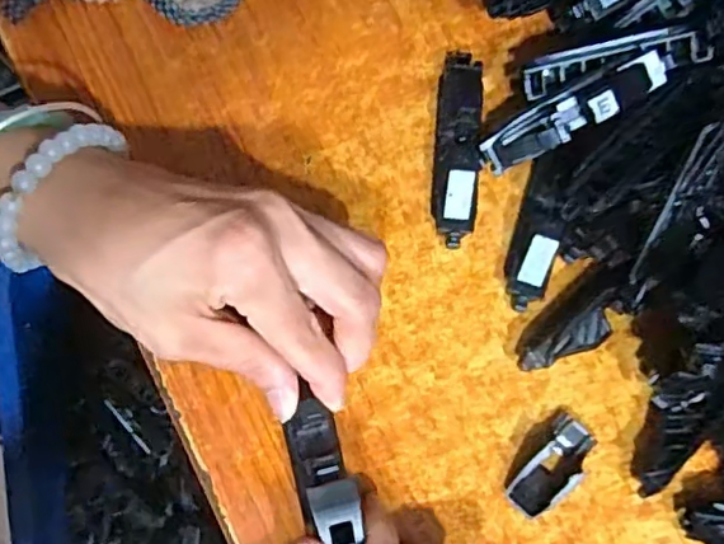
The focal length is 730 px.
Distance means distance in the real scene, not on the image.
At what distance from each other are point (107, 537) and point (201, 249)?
1.567 ft

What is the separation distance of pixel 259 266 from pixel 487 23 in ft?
0.574

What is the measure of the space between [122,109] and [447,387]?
0.176 m

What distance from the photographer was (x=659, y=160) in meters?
0.277

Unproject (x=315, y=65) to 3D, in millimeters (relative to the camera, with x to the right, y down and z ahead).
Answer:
(-20, -90, 316)

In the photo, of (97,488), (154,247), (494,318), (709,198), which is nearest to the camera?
(154,247)

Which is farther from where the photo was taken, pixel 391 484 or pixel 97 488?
pixel 97 488

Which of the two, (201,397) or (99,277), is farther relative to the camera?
(201,397)

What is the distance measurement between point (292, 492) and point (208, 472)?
0.033m

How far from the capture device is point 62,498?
0.598 m

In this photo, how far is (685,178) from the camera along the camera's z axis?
0.271 m

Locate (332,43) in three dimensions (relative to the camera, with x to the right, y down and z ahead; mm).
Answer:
(-13, -100, 318)

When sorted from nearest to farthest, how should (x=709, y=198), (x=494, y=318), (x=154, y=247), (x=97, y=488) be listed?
(x=154, y=247) → (x=709, y=198) → (x=494, y=318) → (x=97, y=488)

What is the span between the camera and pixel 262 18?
1.044ft

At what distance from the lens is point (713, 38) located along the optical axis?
0.281 meters

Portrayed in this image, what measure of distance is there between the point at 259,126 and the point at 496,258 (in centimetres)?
11.4

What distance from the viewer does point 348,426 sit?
0.936 feet

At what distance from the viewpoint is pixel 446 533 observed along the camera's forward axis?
0.920 feet

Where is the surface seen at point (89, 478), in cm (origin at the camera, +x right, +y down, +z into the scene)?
(-23.0, 17.4, 61.2)

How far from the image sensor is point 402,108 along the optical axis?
31.5 centimetres

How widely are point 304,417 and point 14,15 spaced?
0.652 feet

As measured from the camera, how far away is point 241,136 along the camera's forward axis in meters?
0.304

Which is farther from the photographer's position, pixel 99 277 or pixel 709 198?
pixel 709 198
